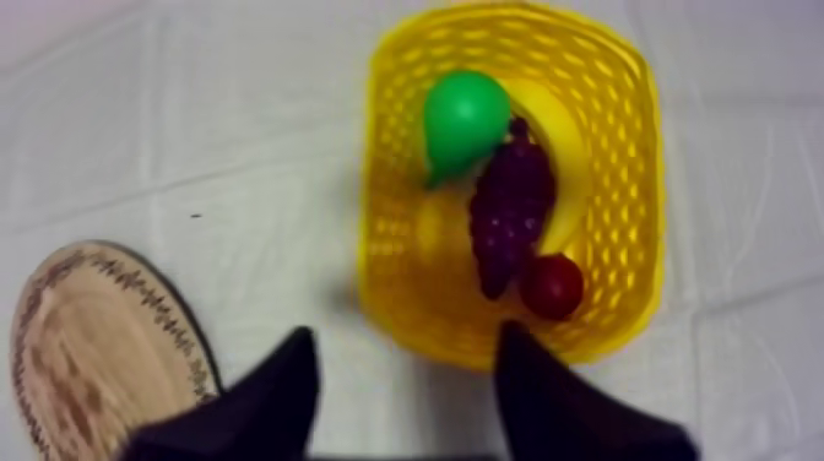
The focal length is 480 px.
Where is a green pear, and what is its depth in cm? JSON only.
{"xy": [464, 117], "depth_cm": 30.2}
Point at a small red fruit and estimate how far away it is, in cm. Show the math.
Pixel: (553, 285)
Edges: (528, 268), (578, 306)
Apparent size = √((578 - 528)² + (306 - 268)²) = 63 px
Physical size ≈ 4.5 cm
Distance from the camera = focal length × physical size / apparent size = 480 × 4.5 / 63 = 34.3 cm
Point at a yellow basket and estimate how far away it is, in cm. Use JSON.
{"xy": [391, 209], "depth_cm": 30.1}
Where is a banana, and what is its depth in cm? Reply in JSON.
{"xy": [567, 161], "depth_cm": 33.1}
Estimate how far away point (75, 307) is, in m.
0.379
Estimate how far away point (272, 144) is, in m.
0.376
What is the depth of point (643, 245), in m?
0.276
